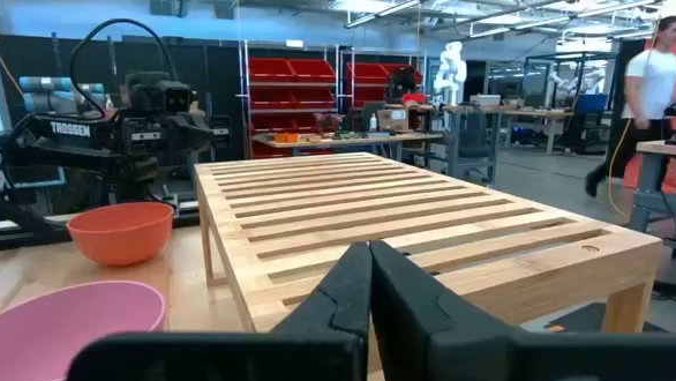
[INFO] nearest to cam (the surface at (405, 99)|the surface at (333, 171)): The surface at (333, 171).
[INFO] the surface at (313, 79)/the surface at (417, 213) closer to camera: The surface at (417, 213).
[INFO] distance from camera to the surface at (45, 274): 0.543 meters.
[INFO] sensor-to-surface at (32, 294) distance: 0.485 meters.
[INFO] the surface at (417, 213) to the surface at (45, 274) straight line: 0.566 meters.
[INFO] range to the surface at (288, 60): 3.502 meters.
